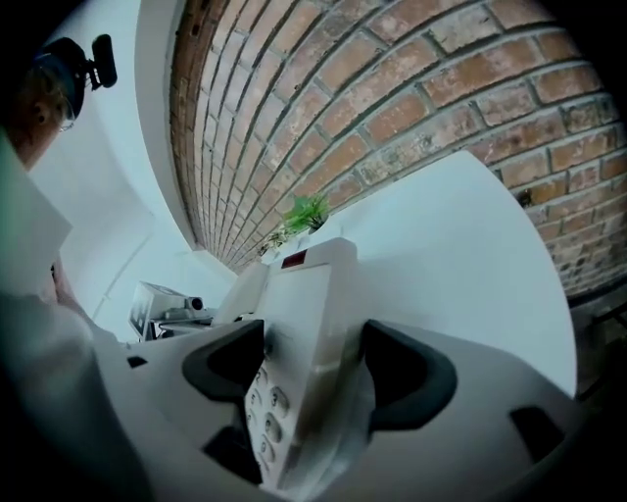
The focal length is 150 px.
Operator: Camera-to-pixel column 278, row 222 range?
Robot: 52.9 centimeters
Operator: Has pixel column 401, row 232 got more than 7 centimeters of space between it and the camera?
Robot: Yes
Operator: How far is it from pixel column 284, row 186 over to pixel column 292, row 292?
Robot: 35.5 centimeters
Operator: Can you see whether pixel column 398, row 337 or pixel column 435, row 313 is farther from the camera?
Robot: Pixel column 435, row 313
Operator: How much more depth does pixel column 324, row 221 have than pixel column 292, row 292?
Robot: 13.8 centimeters
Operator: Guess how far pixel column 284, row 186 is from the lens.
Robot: 38.7 centimeters
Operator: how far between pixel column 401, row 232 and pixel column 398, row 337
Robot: 14.2 centimeters
